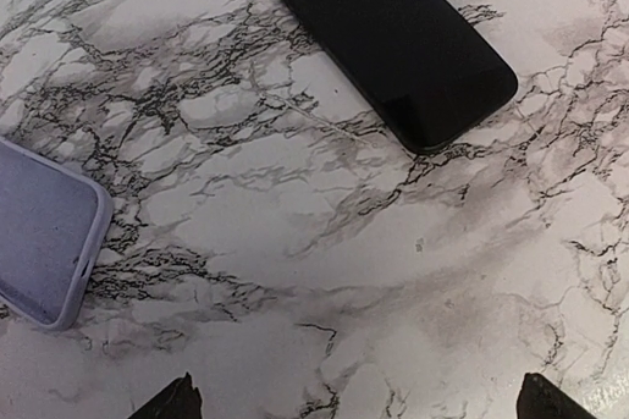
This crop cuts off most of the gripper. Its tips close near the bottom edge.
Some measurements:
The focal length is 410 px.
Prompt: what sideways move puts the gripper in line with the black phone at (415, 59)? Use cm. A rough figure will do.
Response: Close to 3 cm to the right.

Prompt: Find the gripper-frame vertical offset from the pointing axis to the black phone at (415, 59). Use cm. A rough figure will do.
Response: The TCP, moving up or down in the end effector's frame to center on the black phone at (415, 59), needs to go 6 cm up.

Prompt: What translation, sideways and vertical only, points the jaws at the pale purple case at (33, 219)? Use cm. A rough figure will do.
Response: Move the gripper 17 cm to the left and 0 cm up.

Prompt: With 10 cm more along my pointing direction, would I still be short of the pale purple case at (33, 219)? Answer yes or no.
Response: No.

